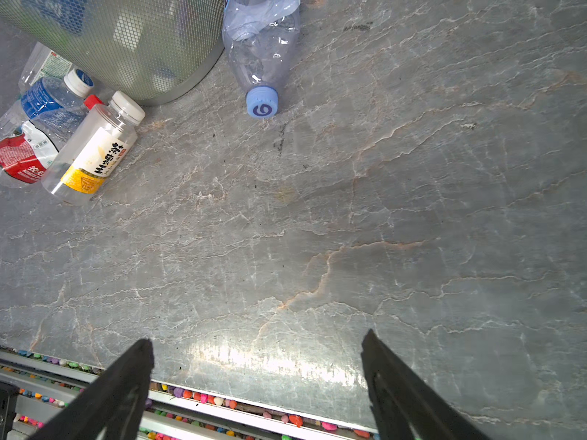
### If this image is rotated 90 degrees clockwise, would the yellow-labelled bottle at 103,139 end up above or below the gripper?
Above.

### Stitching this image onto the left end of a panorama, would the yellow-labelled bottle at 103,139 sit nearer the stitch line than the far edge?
No.

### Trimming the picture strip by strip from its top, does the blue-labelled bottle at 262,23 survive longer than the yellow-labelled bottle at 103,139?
No.

